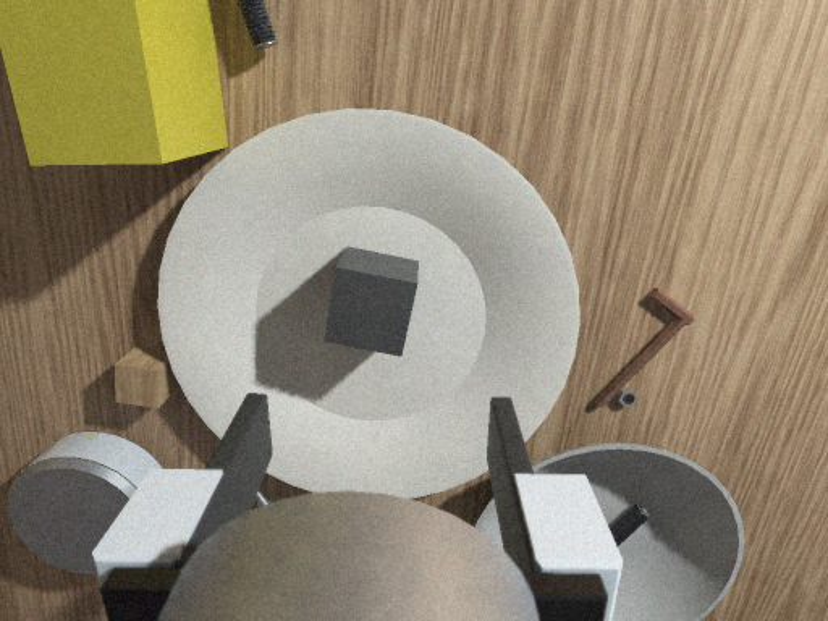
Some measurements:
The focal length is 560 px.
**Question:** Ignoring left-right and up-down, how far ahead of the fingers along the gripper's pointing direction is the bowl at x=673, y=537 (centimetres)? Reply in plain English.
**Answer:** Along the gripper's pointing direction, the bowl at x=673, y=537 lies ahead of the fingertips by 13.5 centimetres.

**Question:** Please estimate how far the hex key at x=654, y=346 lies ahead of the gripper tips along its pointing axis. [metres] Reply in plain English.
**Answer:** To be level with the hex key at x=654, y=346, the gripper must still advance 0.141 metres.

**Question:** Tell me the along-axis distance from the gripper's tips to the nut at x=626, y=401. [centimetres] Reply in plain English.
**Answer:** Only counting the approach direction, the nut at x=626, y=401 is forward of the fingertip plane by 14.3 centimetres.

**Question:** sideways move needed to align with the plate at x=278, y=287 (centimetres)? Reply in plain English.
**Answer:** Seen from the wrist camera, the plate at x=278, y=287 is offset from the fingertips by 6.4 centimetres to the left.

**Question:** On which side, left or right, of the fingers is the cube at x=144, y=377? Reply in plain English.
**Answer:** Relative to the gripper, the cube at x=144, y=377 is on the left.

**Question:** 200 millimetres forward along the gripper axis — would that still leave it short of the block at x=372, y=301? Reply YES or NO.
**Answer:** NO

